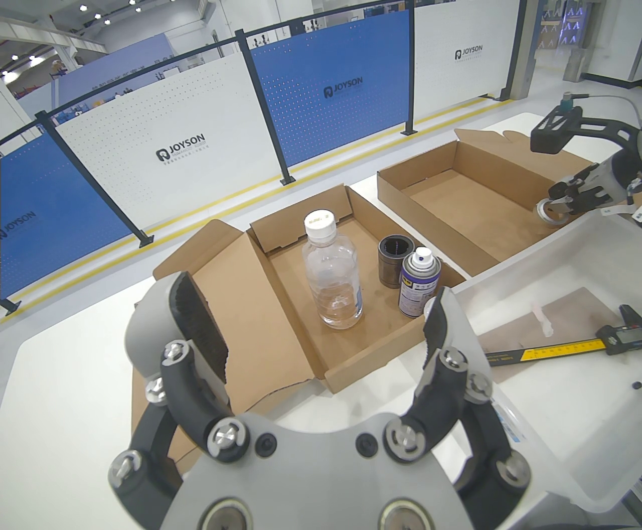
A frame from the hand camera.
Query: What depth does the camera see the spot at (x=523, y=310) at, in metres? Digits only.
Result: 0.32
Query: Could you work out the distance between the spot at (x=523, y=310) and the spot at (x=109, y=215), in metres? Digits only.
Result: 2.78
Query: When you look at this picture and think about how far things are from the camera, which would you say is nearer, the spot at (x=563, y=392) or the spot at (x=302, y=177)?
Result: spot at (x=563, y=392)
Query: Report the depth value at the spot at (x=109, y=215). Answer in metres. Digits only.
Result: 2.03
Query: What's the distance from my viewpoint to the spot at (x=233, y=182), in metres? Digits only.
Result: 2.29
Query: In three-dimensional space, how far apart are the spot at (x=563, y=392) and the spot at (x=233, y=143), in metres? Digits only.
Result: 2.44
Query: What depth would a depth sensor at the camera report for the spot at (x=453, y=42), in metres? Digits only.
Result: 2.16
